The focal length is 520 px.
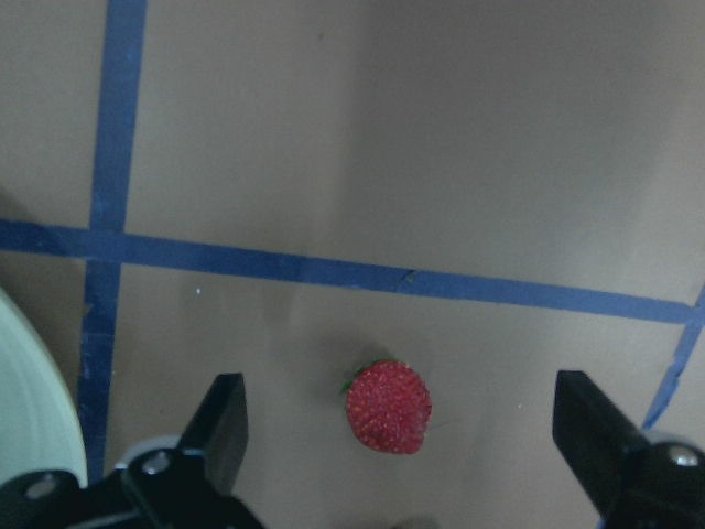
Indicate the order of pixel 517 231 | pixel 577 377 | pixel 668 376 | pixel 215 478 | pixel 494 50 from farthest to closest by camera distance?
pixel 668 376, pixel 517 231, pixel 494 50, pixel 577 377, pixel 215 478

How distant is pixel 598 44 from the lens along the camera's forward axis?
0.174 m

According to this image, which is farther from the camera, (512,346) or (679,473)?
(512,346)

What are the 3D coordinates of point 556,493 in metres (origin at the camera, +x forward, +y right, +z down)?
(0.245, 0.093, 0.110)

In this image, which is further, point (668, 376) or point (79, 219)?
point (668, 376)

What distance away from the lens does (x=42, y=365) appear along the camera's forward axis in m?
0.140

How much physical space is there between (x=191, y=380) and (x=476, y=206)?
0.118 m

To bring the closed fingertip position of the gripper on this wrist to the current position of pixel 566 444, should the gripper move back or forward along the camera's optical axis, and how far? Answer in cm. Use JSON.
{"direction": "back", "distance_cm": 2.4}

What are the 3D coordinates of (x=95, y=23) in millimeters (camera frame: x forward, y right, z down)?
(139, -72, -65)

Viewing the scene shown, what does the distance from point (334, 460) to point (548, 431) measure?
97 millimetres

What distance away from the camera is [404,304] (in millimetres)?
190

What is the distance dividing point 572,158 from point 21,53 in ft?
0.575

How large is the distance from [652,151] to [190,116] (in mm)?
165

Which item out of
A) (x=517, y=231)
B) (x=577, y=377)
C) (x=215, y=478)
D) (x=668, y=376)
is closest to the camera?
(x=215, y=478)

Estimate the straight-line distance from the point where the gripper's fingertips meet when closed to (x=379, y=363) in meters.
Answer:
0.031

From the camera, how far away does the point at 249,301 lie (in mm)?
176

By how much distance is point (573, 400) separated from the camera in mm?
131

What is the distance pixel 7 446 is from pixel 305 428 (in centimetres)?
9.7

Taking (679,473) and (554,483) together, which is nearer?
(679,473)

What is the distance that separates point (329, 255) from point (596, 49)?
0.376 ft

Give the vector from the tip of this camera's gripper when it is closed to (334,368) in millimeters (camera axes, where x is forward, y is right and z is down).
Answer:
(33, -22, 1)

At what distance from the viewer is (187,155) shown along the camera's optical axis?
15.5 centimetres

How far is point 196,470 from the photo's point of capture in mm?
105

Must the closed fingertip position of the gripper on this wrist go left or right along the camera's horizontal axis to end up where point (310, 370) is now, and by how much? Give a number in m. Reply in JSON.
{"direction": "left", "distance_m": 0.030}

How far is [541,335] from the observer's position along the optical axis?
0.690 feet

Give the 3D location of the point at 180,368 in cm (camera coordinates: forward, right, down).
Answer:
(17.7, -6.2, 3.6)

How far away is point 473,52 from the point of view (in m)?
0.165
